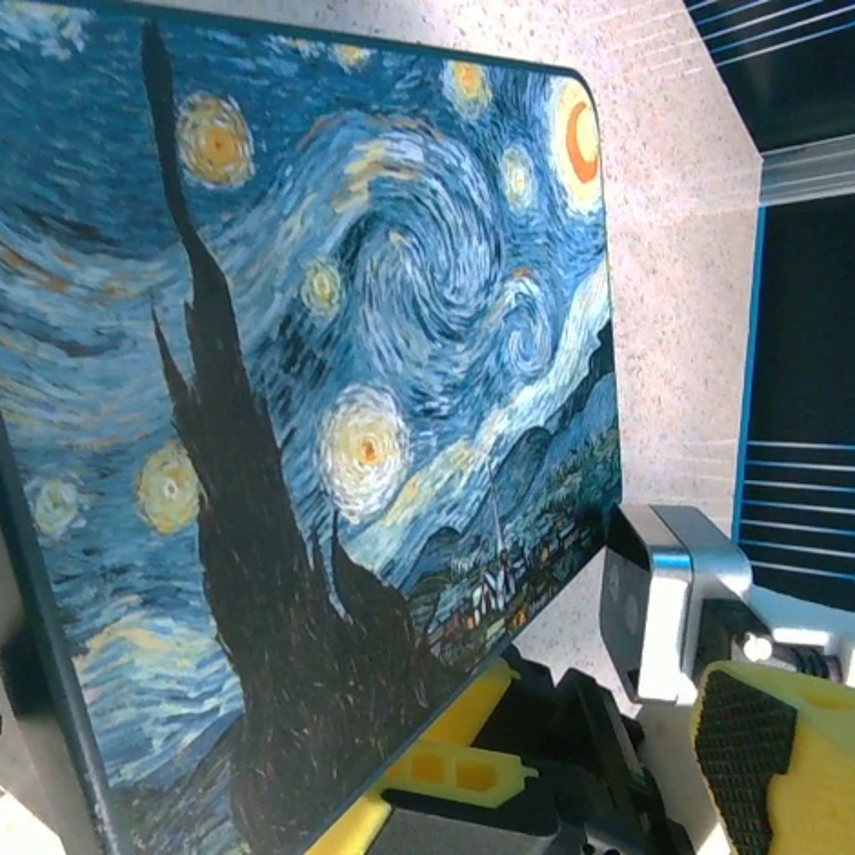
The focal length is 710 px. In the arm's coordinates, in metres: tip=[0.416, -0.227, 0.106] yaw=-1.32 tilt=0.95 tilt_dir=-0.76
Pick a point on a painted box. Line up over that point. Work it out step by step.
Painted box: at (291, 417)
Where the gripper would land: (240, 662)
Error right in the picture ≈ 0.009 m
Error up in the picture ≈ 0.037 m
Picture right, in the arm's axes = (cos(yaw), sin(yaw)) = (cos(-1.32), sin(-1.32)) = (0.248, -0.969)
Picture up, in the arm's axes = (-sin(yaw), cos(yaw)) = (0.969, 0.248)
Move = error right × picture right + error up × picture up = 0.009 × (0.248, -0.969) + 0.037 × (0.969, 0.248) = (0.038, 0.000) m
New position = tip + move = (0.416, -0.227) + (0.038, 0.000) = (0.454, -0.227) m
Distance to move = √(0.038² + 0.000²) = 0.038 m
Lined up before moving (within 0.02 m)? 0.038 ≥ 0.02, so no
